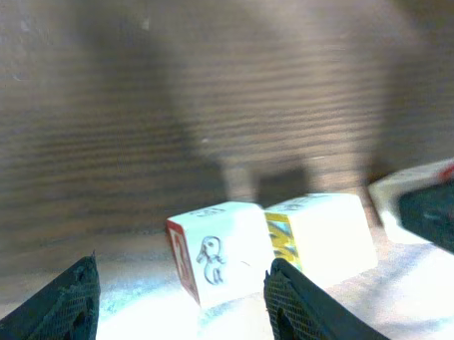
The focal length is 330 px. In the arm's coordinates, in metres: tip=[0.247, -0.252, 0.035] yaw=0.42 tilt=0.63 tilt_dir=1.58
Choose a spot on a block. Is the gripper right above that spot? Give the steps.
Block: at (219, 234)
Going straight down, the gripper lands at: (152, 251)
Error right in the picture ≈ 0.018 m
Error up in the picture ≈ 0.009 m
Picture right, in the arm's axes = (cos(yaw), sin(yaw)) = (cos(0.42), sin(0.42)) = (0.913, 0.408)
Picture up, in the arm's axes = (-sin(yaw), cos(yaw)) = (-0.408, 0.913)
Move = error right · picture right + error up · picture up = 0.018 · (0.913, 0.408) + 0.009 · (-0.408, 0.913) = (0.013, 0.016) m
Goal = tip + move = (0.247, -0.252) + (0.013, 0.016) = (0.260, -0.236) m
Length of the move = √(0.013² + 0.016²) = 0.021 m
Lined up (within 0.02 m)? 0.021 ≥ 0.02, so no
